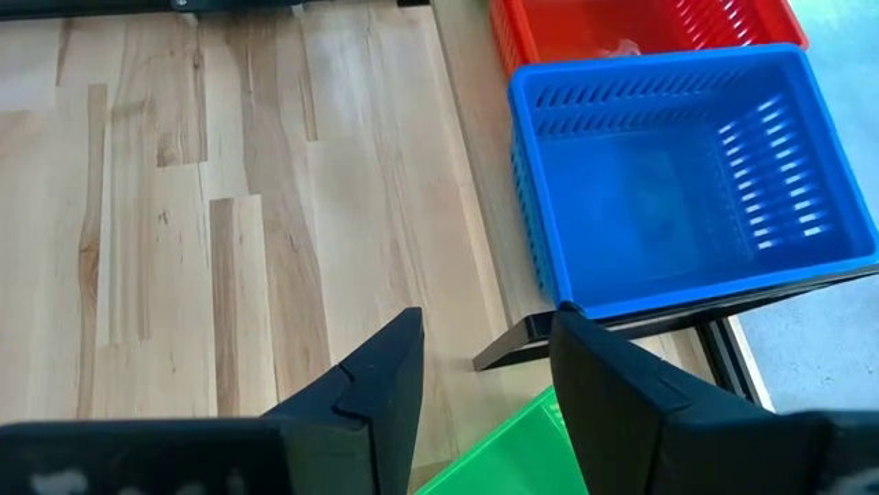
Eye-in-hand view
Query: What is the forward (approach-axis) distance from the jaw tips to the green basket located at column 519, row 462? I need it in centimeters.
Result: 17.3
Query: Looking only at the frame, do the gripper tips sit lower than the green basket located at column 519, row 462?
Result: no
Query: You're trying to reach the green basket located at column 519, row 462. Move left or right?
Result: right
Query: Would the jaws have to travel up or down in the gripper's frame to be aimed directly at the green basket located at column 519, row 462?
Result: down
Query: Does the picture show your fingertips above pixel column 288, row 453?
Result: yes
